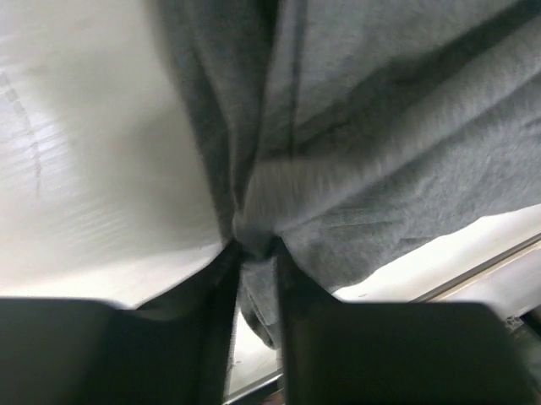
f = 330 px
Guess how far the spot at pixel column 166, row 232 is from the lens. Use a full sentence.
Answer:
Relative to the camera, the spot at pixel column 166, row 232 sits at a depth of 135mm.
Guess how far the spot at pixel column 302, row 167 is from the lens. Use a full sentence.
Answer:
Relative to the camera, the spot at pixel column 302, row 167 sits at a depth of 132mm.
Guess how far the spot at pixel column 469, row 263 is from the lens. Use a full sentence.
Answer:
Relative to the camera, the spot at pixel column 469, row 263 sits at a depth of 352mm.
